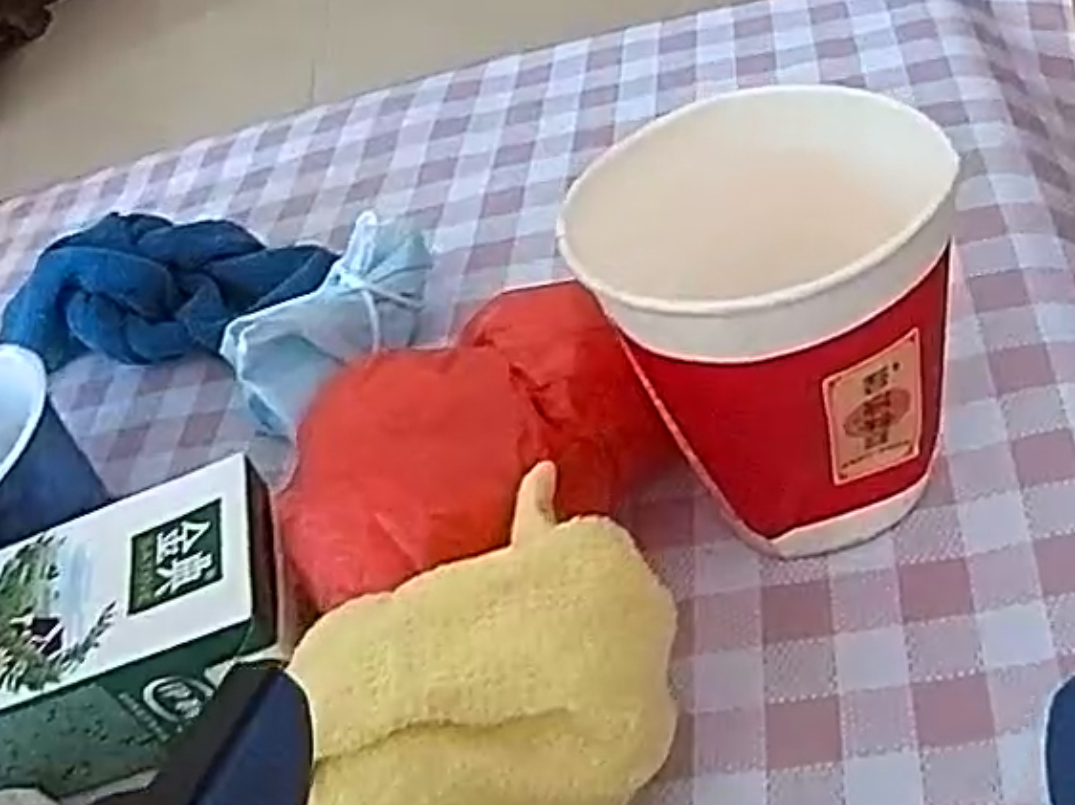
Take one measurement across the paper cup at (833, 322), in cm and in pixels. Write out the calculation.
True size ≈ 9.1 cm
Opposite edges: (696, 103), (929, 474)
Size in the image = sqrt((929 - 696)^2 + (474 - 103)^2) = 438 px
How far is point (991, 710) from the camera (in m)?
0.21
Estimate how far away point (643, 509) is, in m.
0.27
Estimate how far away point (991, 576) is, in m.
0.23
